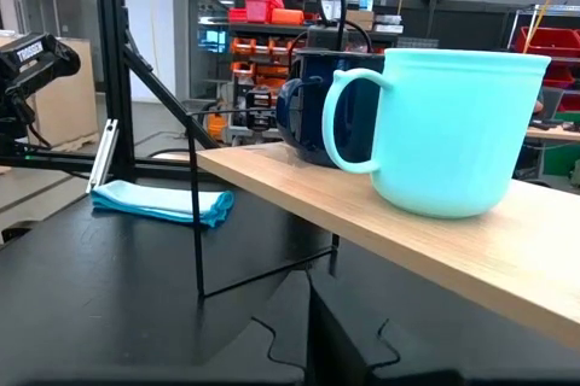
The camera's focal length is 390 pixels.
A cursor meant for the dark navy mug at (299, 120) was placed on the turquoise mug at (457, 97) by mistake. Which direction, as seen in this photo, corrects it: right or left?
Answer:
left
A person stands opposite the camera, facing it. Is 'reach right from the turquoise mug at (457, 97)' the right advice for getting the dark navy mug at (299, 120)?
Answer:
yes
